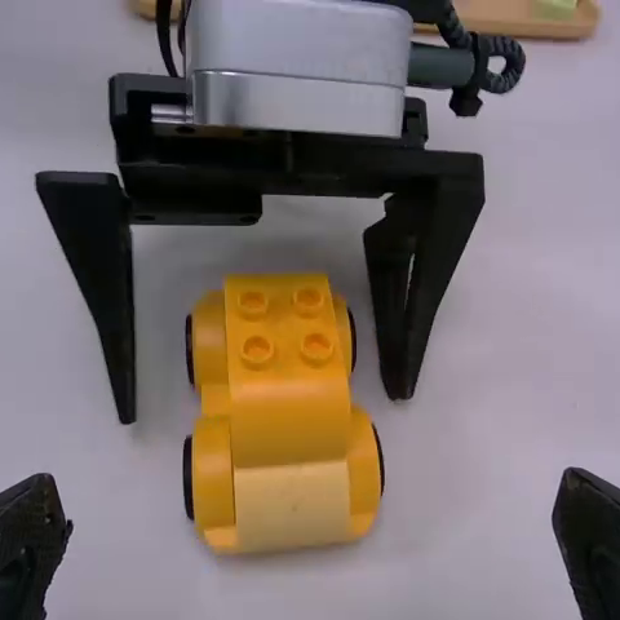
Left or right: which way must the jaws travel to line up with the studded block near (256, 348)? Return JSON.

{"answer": "left"}

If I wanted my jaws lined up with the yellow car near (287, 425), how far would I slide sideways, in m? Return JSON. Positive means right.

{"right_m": -0.006}

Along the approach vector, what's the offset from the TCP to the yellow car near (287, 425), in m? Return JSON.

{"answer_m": 0.042}

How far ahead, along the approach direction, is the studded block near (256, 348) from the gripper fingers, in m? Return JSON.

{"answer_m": 0.061}

